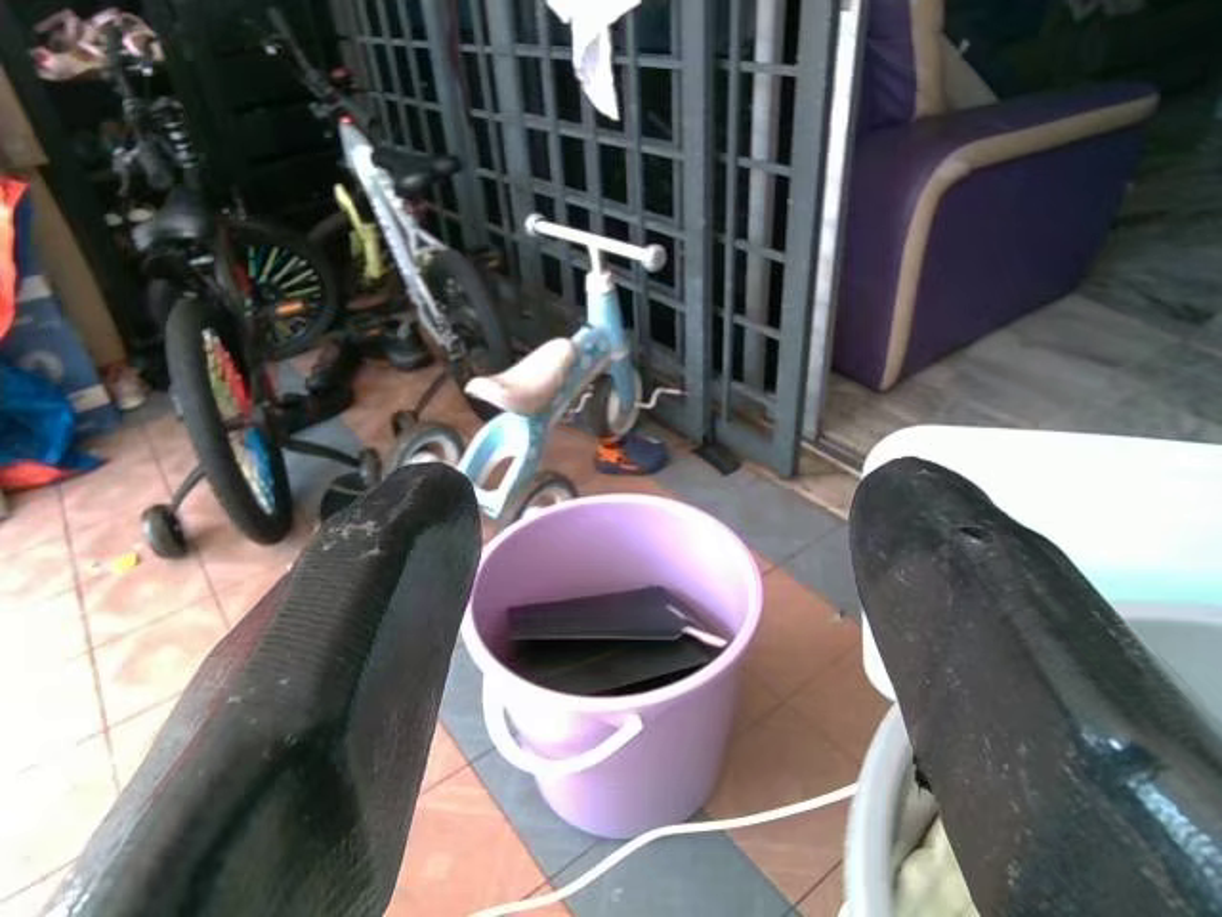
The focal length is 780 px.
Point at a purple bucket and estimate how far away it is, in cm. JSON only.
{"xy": [625, 765], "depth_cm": 76.8}
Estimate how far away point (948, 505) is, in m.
0.085
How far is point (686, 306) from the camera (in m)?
1.326
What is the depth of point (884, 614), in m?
0.093
